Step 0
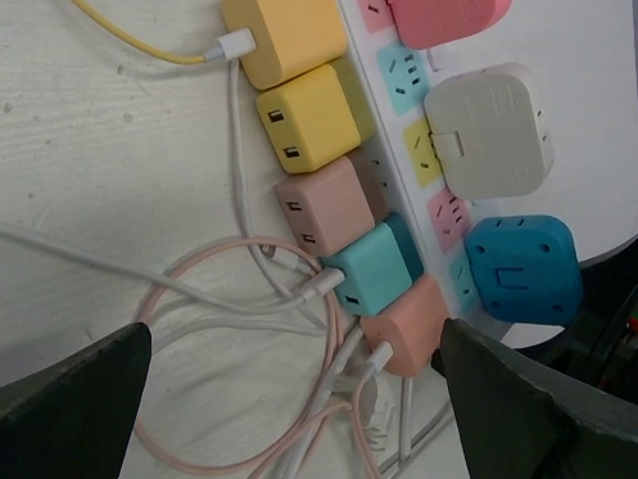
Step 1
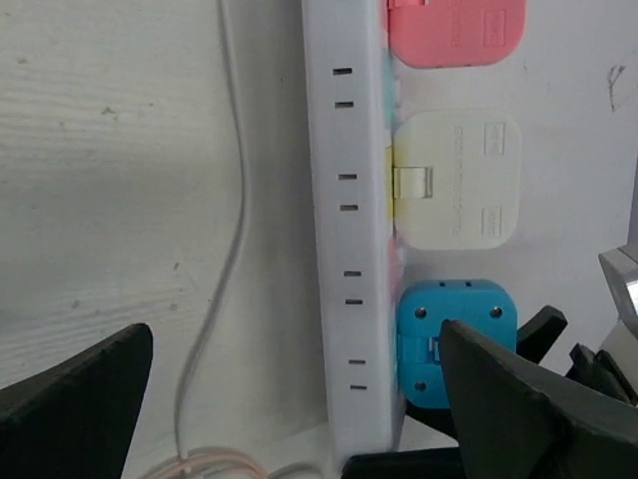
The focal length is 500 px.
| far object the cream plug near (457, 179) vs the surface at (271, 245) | the surface at (271, 245) |
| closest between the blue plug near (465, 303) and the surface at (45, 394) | the surface at (45, 394) |
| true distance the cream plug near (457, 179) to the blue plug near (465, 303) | 6.2 cm |
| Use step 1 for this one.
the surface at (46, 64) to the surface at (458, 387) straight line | 17.7 cm |
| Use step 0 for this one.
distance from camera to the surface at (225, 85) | 23.1 cm |
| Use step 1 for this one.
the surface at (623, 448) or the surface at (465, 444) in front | the surface at (623, 448) |
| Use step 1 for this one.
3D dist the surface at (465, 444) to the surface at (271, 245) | 15.4 cm |
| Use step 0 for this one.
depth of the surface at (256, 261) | 24.3 cm |
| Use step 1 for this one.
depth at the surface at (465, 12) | 20.3 cm |
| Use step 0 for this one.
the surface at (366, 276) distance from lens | 25.0 cm |
